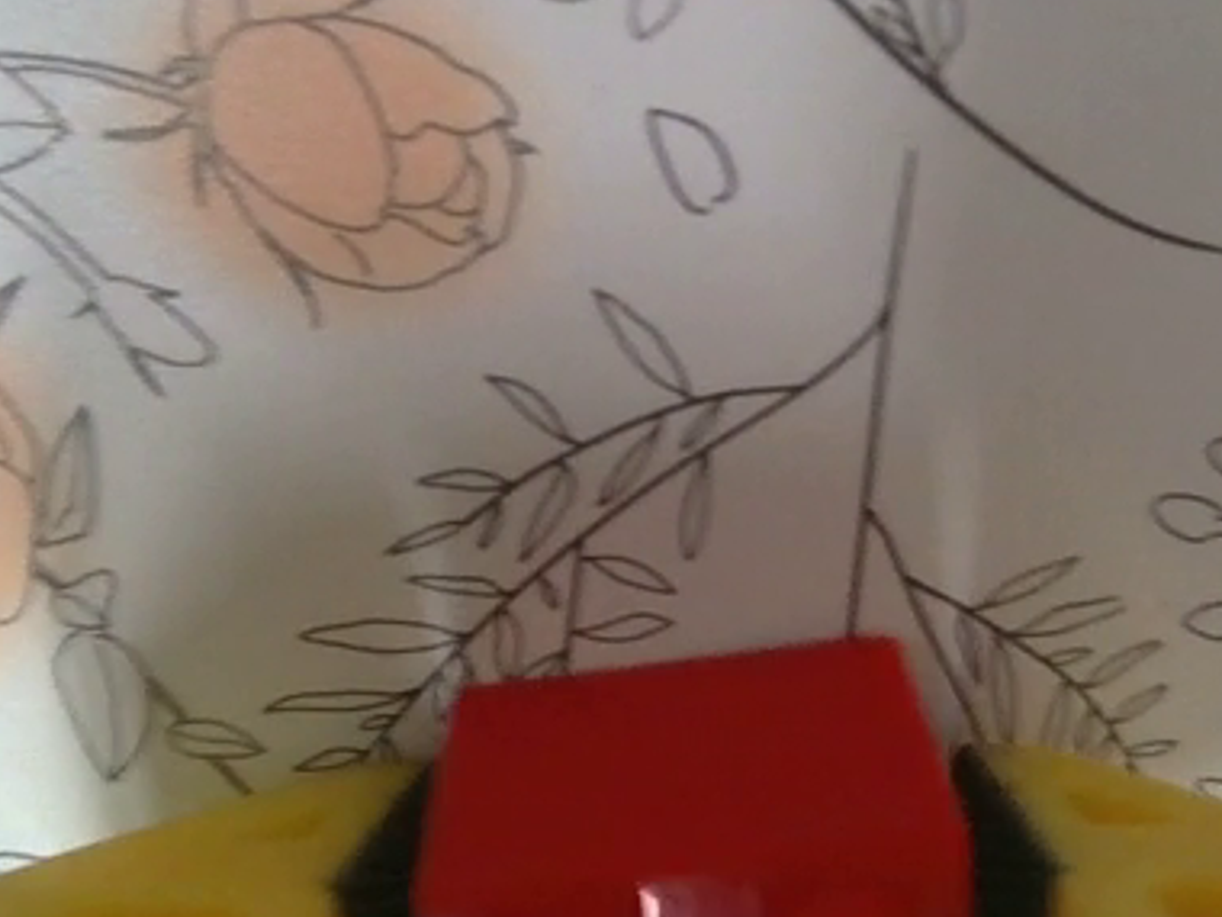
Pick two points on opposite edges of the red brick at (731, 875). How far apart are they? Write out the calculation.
Actual size ≈ 3.3 cm
Edges: (416, 875), (969, 875)
Size in the image = 969 - 416 = 553 px
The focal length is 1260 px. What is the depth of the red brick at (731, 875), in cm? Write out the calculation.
Distance = focal length · actual size / size in the image = 1260 · 3.3 / 553 = 7.5 cm
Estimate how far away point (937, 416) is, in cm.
8.3
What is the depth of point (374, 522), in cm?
8.2
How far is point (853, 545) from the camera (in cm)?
8.6
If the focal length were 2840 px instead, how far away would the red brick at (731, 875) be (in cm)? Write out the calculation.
Distance = focal length · actual size / size in the image = 2840 · 3.3 / 553 = 16.9 cm
